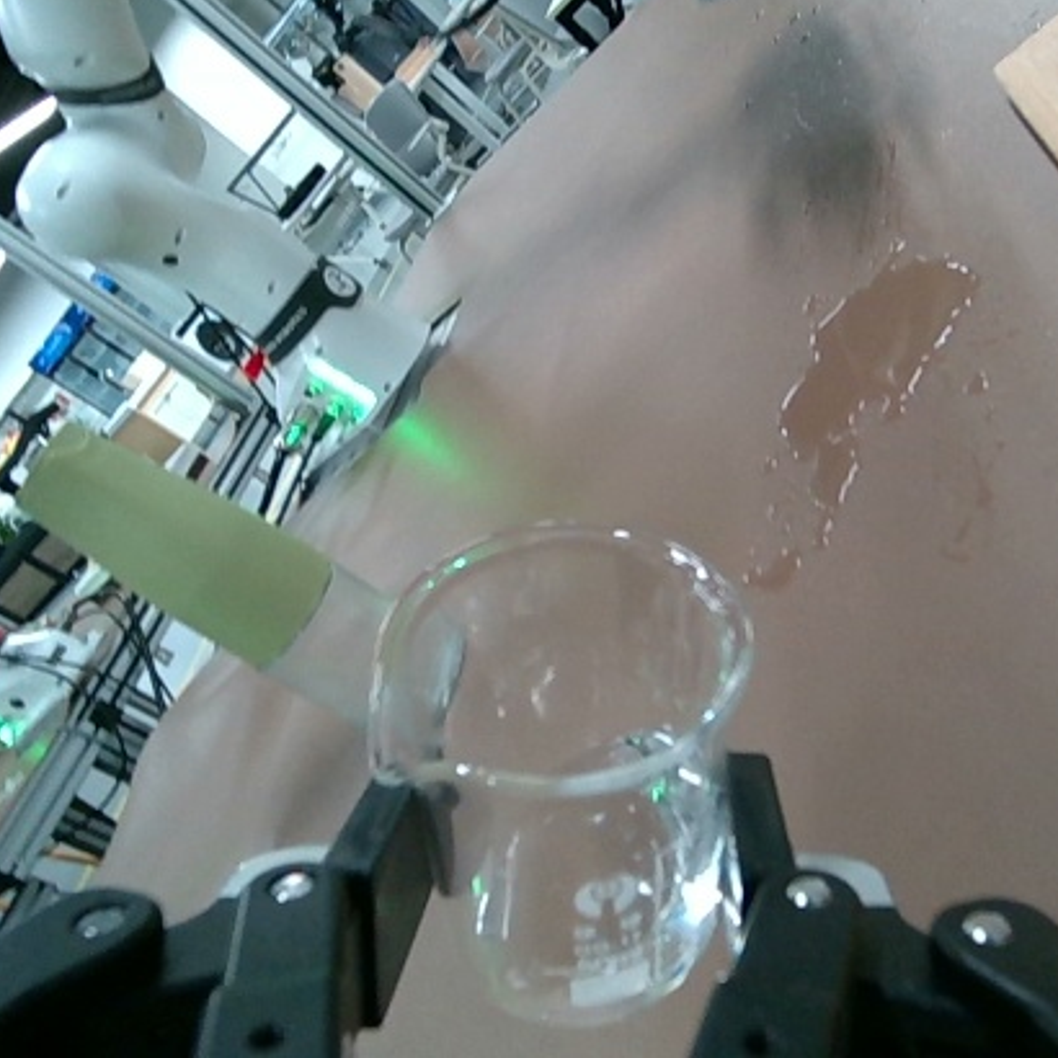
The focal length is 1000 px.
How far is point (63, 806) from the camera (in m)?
1.42
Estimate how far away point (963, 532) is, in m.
0.34
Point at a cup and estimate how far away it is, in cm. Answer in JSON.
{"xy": [558, 677], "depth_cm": 18.1}
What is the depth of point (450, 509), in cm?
73.6
